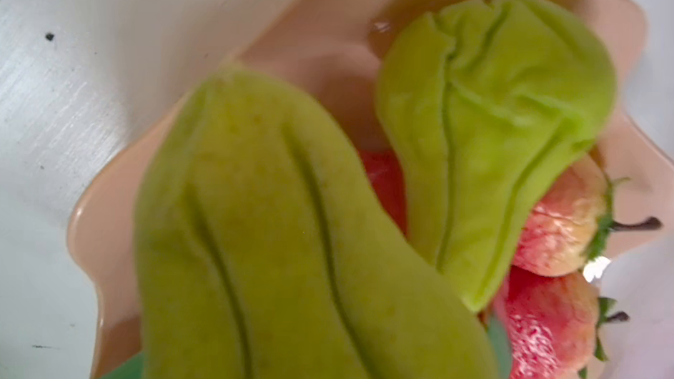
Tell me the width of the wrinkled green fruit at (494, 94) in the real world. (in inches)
2.2 in.
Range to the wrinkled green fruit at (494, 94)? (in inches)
5.0 in.
